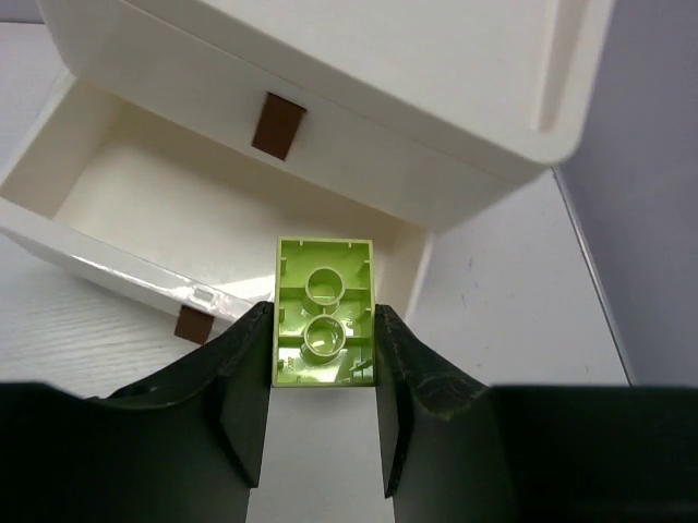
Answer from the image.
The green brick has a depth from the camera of 0.144m.
